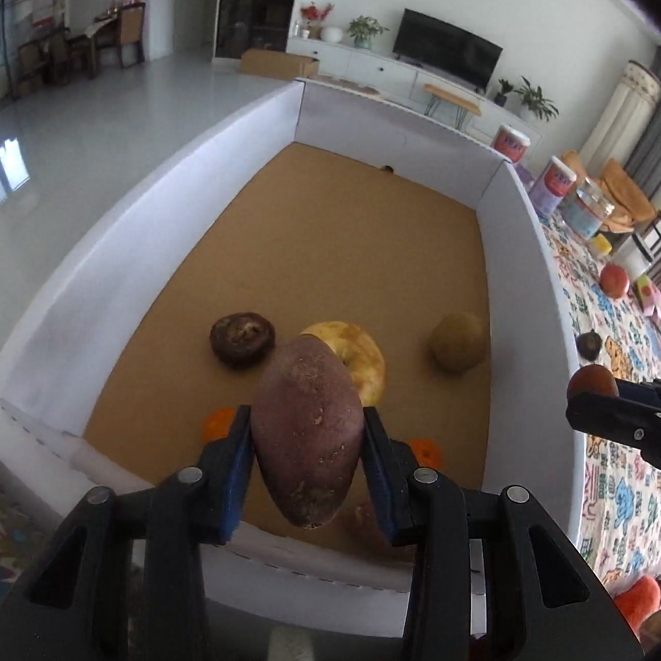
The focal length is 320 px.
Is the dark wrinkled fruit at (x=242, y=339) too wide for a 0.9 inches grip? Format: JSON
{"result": true}
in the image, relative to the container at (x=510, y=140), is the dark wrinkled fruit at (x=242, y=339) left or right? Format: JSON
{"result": "left"}
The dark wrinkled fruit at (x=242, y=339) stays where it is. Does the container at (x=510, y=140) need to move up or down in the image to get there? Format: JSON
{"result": "down"}
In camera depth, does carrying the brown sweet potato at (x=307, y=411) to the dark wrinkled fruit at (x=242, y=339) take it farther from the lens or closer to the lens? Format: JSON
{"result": "farther"}
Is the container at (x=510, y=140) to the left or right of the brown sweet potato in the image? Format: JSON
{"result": "right"}
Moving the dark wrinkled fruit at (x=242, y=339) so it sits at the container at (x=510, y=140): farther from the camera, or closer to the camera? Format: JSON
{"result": "farther"}
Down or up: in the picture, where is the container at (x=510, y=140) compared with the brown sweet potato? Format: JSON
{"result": "up"}
